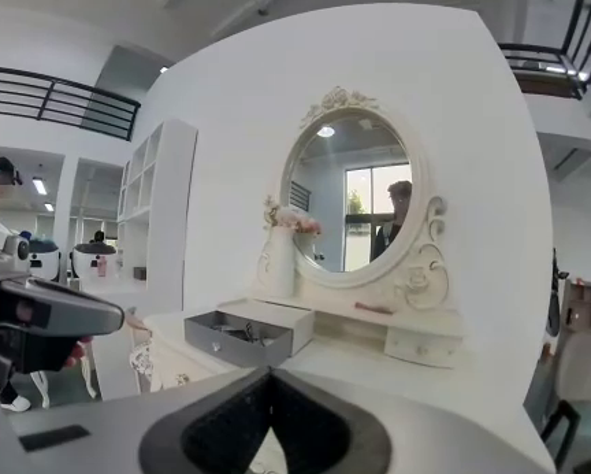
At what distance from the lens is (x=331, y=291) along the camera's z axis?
25.51 inches

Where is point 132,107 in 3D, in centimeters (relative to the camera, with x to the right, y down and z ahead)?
(-273.9, -239.1, 277.5)

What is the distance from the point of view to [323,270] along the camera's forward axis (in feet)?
2.20

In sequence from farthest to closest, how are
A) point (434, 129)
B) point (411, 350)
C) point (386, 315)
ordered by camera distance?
point (434, 129) → point (386, 315) → point (411, 350)

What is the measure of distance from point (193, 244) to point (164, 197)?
1.122 feet

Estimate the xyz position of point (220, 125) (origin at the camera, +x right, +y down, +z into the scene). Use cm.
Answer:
(-43.3, -68.7, 116.0)

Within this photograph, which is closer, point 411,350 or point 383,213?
point 411,350

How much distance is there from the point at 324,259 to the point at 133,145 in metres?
3.54

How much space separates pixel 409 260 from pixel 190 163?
1385mm

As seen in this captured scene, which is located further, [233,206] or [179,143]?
[179,143]

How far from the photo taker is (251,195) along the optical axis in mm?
918

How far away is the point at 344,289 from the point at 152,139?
1581 millimetres

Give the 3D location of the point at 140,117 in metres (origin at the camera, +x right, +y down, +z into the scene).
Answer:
(-2.425, -2.052, 2.678)

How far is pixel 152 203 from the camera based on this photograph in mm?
1067

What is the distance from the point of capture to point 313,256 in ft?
2.42

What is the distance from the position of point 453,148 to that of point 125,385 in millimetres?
1834

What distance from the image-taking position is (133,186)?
1.41m

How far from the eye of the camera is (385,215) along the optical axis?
2.036 feet

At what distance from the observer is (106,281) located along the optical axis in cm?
111.6

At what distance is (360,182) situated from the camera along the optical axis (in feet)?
2.23

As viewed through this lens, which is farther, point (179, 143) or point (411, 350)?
point (179, 143)

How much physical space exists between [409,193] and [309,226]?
338 mm

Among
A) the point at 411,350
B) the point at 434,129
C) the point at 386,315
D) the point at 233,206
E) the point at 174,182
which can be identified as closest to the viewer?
the point at 411,350
